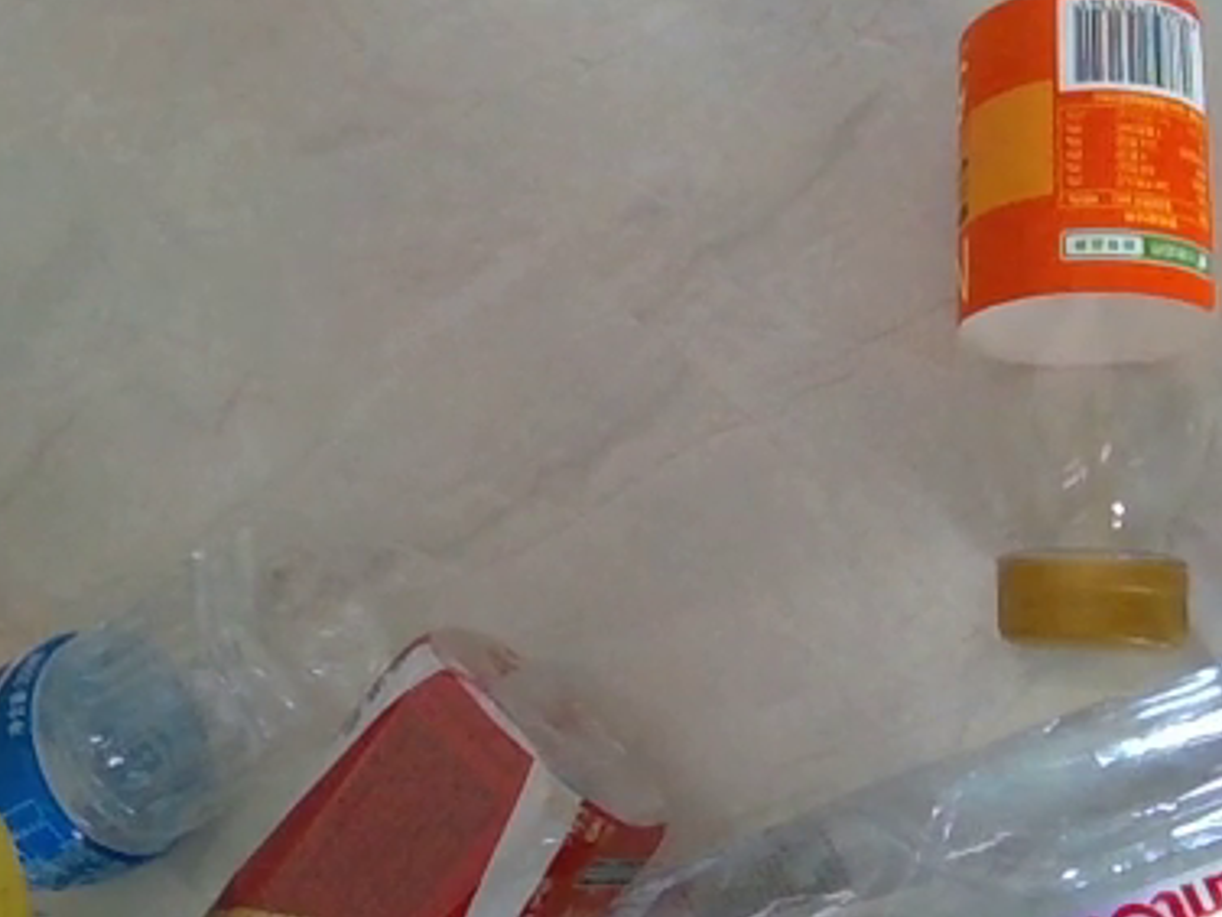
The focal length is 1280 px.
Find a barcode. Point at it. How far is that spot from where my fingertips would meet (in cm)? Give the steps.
Where the fingertips would meet: at (655, 869), depth ≈ 9.3 cm
Barcode: at (1122, 43), depth ≈ 28.6 cm
Ahead = object depth - fingertip depth = 28.6 - 9.3 = 19.3 cm
Right of the fingertips ≈ 10.8 cm
Down from the fingertips ≈ -11.2 cm
Distance = sqrt(ahead^2 + right^2 + down^2) = sqrt(19.3^2 + 10.8^2 + (-11.2)^2) = 24.8 cm
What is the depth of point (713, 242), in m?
0.373
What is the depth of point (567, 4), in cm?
42.0
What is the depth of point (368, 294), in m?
0.406
